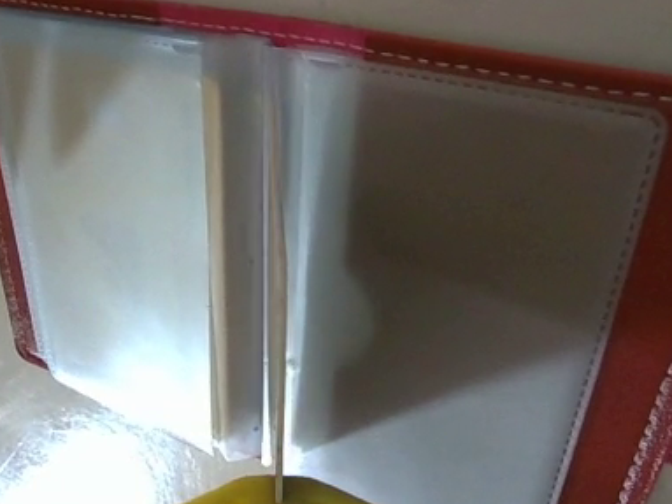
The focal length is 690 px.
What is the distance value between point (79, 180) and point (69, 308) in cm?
3.7

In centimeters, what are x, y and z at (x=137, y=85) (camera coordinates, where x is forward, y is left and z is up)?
(12.9, 3.8, 3.2)

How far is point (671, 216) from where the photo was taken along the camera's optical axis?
100mm

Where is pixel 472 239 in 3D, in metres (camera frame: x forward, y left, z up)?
(0.115, -0.022, 0.002)

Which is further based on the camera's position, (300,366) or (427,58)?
(300,366)

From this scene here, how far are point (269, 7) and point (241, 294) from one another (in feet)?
0.17

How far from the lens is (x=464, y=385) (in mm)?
128

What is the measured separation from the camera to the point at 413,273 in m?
0.12

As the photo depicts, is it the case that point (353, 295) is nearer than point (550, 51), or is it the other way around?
point (550, 51)

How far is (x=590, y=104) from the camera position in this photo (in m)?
0.10

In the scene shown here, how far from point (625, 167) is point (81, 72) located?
100mm

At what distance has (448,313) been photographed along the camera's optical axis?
12.3cm

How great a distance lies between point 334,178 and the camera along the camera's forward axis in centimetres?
12.2

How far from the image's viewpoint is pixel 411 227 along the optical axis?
11.9cm

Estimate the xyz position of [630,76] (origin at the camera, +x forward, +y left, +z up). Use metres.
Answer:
(0.097, -0.039, 0.024)

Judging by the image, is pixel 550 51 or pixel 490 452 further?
pixel 490 452

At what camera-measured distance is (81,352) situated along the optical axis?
171 millimetres

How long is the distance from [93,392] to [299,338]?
2.76 inches

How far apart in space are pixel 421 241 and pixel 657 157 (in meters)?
0.04

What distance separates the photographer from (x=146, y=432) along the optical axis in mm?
189

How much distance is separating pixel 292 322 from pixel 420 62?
0.187ft
